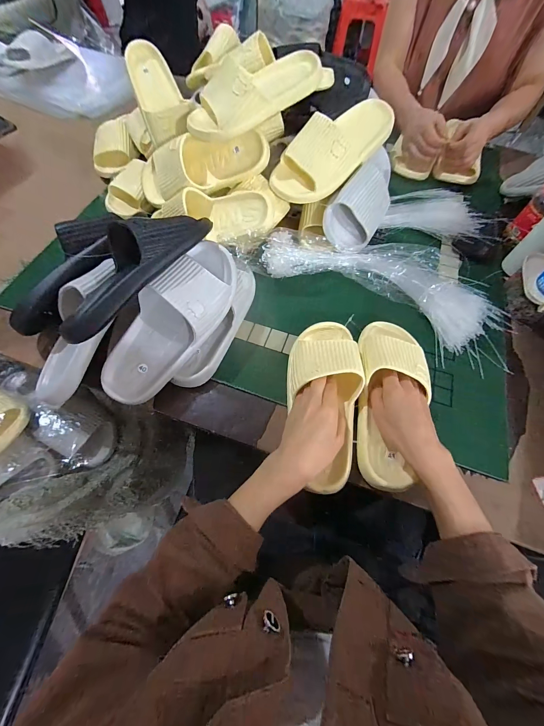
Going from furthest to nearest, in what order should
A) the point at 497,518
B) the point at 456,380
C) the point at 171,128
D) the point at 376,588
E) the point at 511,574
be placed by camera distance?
1. the point at 171,128
2. the point at 456,380
3. the point at 497,518
4. the point at 376,588
5. the point at 511,574

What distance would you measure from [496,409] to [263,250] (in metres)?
0.447

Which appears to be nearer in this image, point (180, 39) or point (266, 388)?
point (266, 388)

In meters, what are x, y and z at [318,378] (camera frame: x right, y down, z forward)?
(0.063, 0.021, 0.396)

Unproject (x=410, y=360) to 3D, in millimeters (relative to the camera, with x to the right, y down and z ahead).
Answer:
(201, -4, 422)

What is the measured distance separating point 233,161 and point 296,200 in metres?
0.137

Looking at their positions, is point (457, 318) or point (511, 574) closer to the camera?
point (511, 574)

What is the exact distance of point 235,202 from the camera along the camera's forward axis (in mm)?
524

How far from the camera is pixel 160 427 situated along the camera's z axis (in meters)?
0.639

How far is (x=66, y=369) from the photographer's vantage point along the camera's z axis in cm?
40.0

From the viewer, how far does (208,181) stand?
1.814 ft

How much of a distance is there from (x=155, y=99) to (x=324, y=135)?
369 mm

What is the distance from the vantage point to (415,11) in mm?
727

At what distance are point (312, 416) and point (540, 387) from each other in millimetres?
409

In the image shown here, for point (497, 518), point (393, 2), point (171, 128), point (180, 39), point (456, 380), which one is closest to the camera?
point (497, 518)

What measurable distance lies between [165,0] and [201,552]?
1.662 m

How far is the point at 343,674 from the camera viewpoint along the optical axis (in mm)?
238

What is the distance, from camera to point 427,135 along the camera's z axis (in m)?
0.641

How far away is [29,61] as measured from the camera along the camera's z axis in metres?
0.863

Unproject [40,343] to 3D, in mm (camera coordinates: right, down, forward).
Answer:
(-386, -32, 483)

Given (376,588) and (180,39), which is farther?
(180,39)

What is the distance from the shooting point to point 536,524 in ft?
1.260

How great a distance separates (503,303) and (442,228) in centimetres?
19.8
